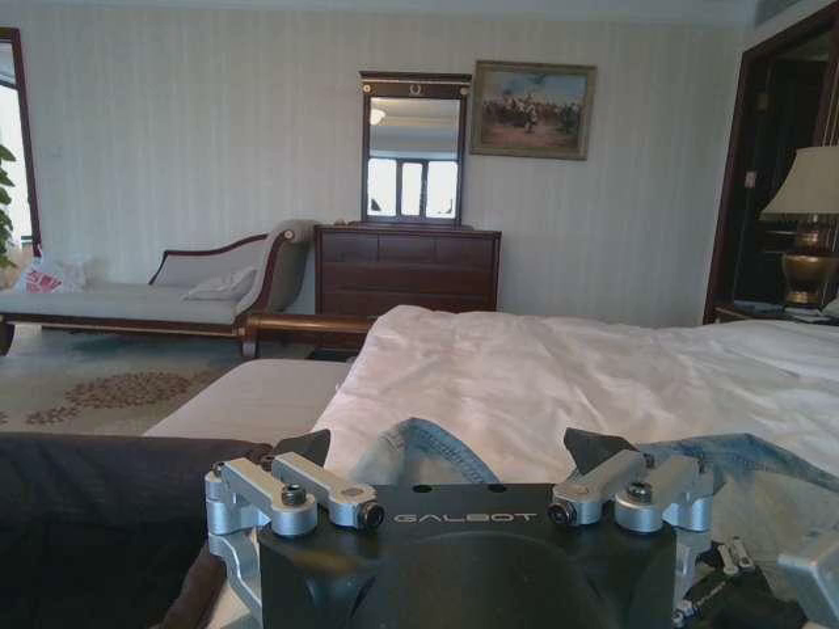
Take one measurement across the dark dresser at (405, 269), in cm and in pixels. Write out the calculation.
True size ~ 113.4 cm
Opposite edges: (316, 269), (497, 269)
Apparent size = 497 - 316 = 181 px
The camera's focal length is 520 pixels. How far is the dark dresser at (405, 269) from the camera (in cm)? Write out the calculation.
Distance = focal length * true size / apparent size = 520 * 113.4 / 181 = 325.8 cm
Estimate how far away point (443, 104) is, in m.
3.489
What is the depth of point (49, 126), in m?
3.576
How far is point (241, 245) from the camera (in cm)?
357.9
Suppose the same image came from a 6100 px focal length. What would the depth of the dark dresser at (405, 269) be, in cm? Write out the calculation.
Distance = focal length * true size / apparent size = 6100 * 113.4 / 181 = 3821.8 cm
